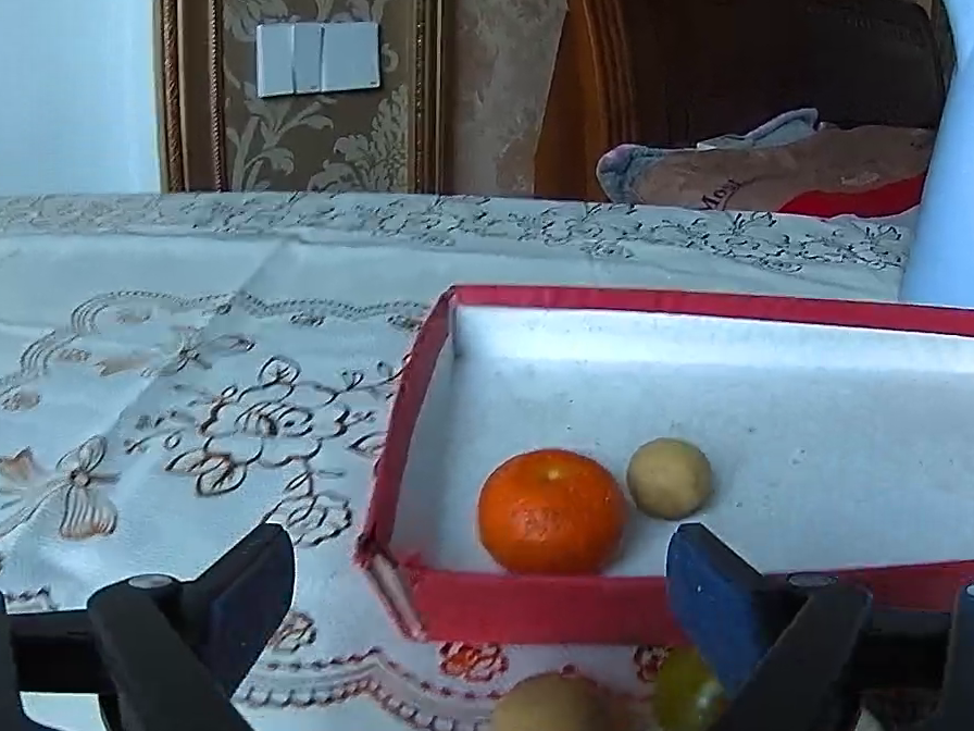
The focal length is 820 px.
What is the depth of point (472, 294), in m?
0.364
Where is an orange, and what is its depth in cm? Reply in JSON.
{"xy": [553, 510], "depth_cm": 22.4}
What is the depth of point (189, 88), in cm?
86.0
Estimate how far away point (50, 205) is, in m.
0.633
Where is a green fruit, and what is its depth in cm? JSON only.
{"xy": [686, 692], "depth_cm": 17.1}
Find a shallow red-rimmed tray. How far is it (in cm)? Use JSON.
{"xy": [868, 436], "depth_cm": 31.3}
